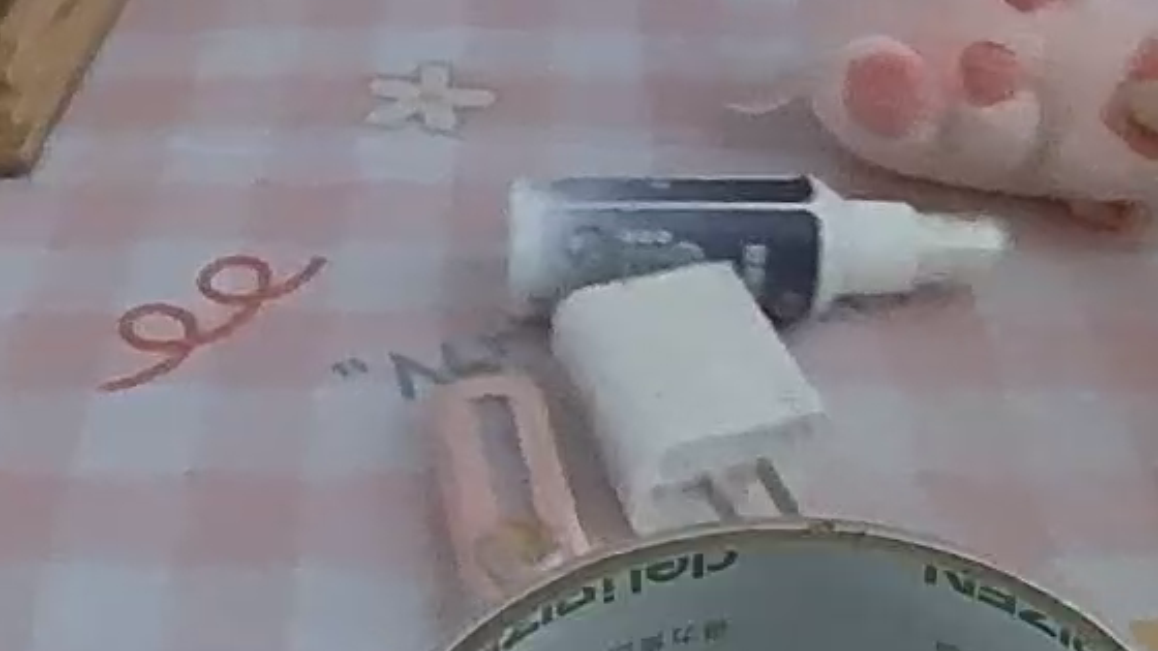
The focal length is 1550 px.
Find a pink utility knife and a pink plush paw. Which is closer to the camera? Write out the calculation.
Pink utility knife: pixel (501, 490), depth ~ 29.9 cm
Pink plush paw: pixel (1008, 56), depth ~ 37.2 cm
Compare the depths: 29.9 < 37.2
Answer: pink utility knife
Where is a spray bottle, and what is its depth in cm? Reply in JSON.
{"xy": [718, 242], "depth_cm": 34.3}
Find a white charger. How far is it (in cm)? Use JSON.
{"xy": [687, 387], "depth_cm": 31.3}
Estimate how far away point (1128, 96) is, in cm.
37.7
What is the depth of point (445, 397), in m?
0.32
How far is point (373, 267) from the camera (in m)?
0.36
